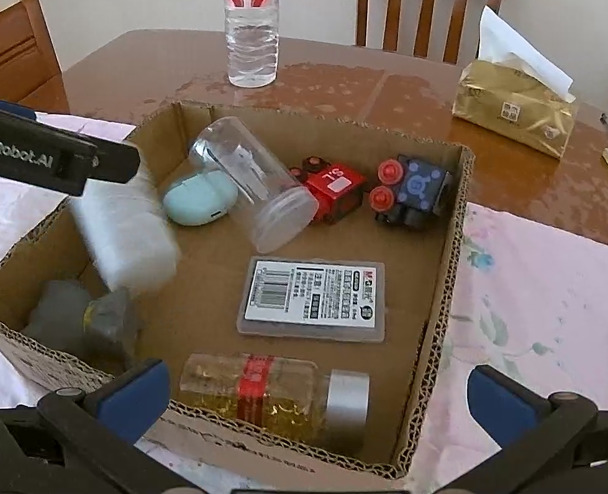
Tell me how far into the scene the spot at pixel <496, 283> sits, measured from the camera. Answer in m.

0.321 meters

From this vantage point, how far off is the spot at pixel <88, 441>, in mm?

69 millimeters

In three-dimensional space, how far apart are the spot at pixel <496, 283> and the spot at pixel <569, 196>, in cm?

15.9 centimeters

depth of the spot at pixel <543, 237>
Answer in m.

0.353 meters

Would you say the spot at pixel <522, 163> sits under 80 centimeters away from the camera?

yes

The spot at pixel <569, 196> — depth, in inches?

15.6 inches

